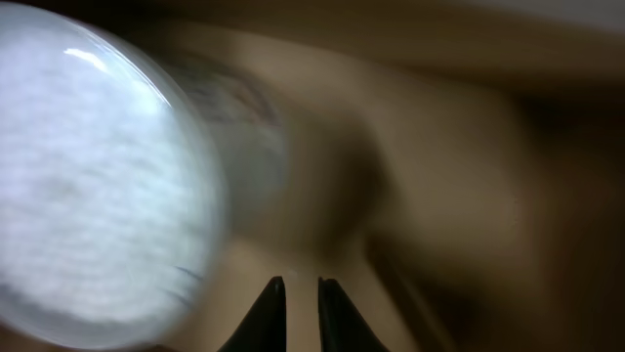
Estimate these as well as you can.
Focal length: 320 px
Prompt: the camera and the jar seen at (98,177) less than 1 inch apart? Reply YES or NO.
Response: NO

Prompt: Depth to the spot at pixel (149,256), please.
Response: 2.9 inches

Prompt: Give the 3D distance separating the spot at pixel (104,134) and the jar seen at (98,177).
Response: 0.4 inches

